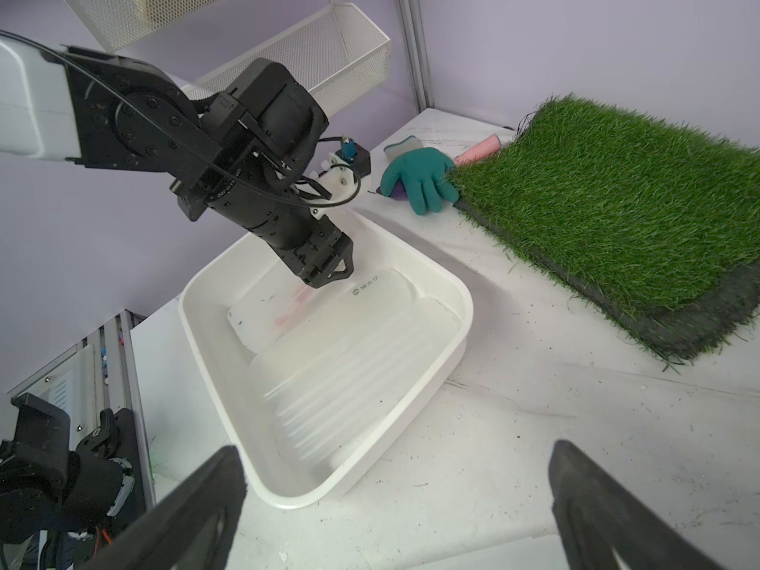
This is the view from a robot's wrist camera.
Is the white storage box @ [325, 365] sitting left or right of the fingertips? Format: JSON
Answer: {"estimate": "left"}
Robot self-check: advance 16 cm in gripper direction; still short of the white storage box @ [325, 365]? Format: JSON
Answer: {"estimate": true}
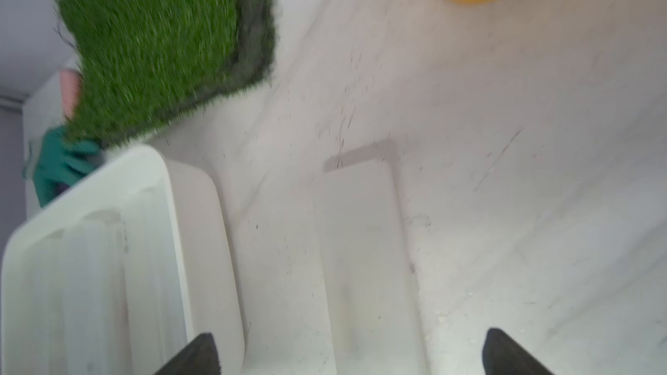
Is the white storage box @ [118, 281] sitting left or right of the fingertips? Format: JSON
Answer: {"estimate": "left"}
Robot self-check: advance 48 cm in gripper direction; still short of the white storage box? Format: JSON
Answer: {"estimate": false}
